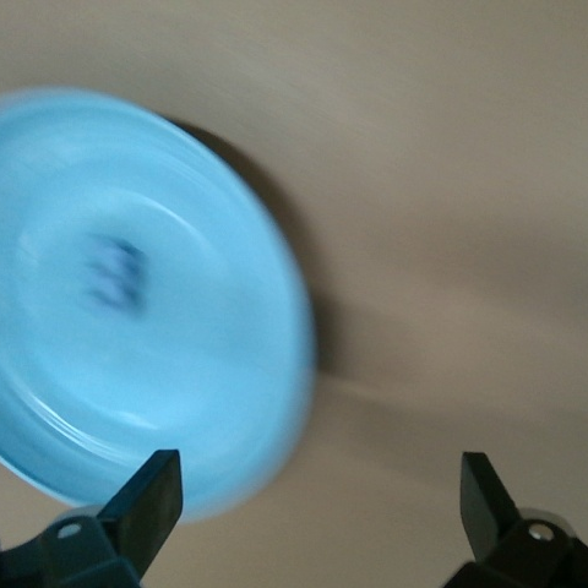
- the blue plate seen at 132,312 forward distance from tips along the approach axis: 6.3cm
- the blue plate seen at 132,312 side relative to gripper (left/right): left
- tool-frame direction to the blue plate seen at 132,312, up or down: up
